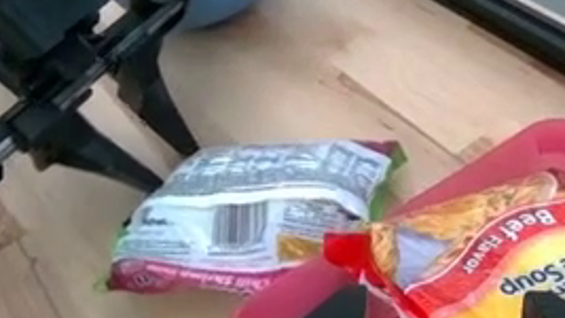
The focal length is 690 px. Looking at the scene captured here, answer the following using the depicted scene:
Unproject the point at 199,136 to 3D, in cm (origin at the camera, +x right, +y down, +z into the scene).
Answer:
(-5.2, -1.4, 46.8)

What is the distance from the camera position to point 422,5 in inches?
20.10

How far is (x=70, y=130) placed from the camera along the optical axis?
392 mm

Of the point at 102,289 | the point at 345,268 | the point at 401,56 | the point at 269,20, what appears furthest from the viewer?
the point at 269,20

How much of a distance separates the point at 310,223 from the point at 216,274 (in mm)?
52

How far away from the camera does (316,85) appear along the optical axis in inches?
18.72

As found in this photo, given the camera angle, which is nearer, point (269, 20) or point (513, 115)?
point (513, 115)

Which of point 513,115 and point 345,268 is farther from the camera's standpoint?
point 513,115

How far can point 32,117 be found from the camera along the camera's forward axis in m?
0.379

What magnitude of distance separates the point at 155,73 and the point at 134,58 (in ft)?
0.054

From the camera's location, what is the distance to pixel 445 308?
0.233 metres

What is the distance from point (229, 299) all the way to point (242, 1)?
0.792 ft

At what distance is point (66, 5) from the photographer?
35.7 cm

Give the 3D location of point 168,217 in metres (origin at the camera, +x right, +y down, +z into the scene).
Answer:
(-0.057, 0.031, 0.367)

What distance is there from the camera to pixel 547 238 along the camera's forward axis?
259mm

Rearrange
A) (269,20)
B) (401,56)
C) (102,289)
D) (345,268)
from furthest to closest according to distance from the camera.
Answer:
(269,20) > (401,56) > (102,289) > (345,268)

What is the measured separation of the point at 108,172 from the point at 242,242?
4.13 inches

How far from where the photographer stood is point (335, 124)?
0.445 metres

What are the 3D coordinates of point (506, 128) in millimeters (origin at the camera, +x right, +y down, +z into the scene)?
(136, -19, 406)

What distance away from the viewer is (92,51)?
0.392 meters

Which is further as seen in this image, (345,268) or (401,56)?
(401,56)

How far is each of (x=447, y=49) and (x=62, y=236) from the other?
0.901 ft

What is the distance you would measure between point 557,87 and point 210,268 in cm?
24.1
